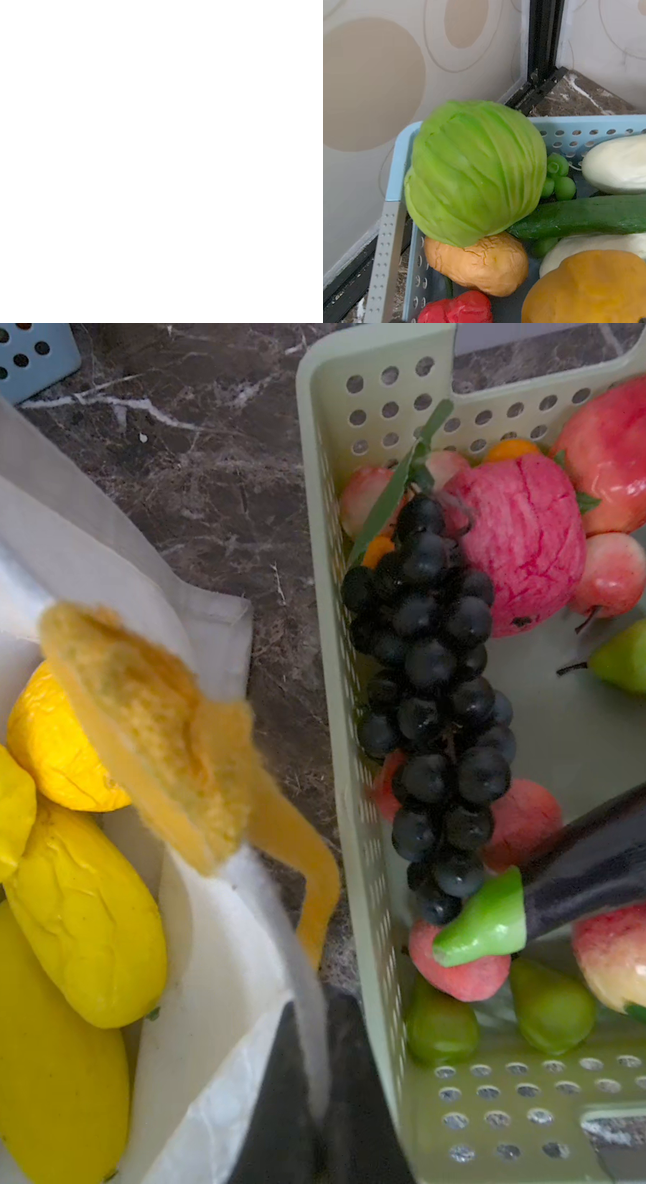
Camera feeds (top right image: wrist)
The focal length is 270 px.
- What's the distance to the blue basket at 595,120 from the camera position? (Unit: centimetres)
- Roughly 21 cm.
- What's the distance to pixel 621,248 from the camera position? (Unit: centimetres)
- Roughly 19 cm.
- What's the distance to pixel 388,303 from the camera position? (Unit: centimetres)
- Roughly 17 cm.
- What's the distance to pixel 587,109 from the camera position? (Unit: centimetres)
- Roughly 32 cm.
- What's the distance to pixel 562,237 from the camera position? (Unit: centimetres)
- Roughly 22 cm.
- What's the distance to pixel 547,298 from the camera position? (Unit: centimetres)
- Roughly 15 cm.
